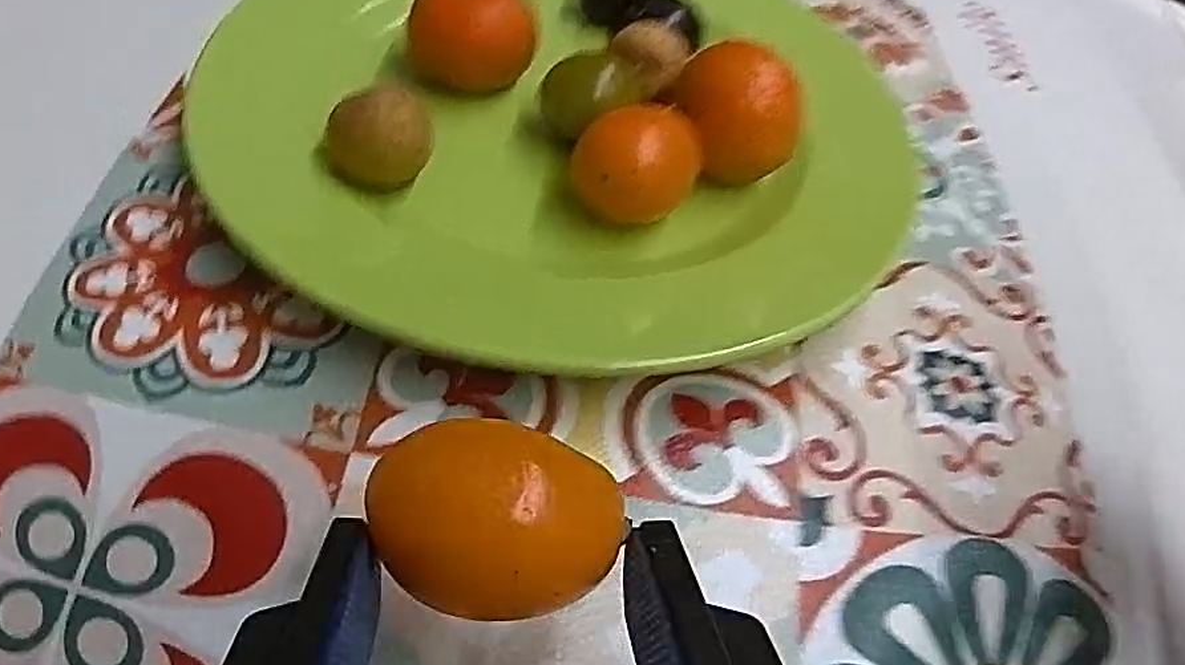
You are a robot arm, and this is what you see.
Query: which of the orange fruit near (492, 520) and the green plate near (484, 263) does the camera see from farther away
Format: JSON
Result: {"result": "green plate"}
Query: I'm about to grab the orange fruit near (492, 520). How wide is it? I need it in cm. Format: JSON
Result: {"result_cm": 3.6}
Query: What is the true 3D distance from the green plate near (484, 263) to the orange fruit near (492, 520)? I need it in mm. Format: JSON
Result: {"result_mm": 97}
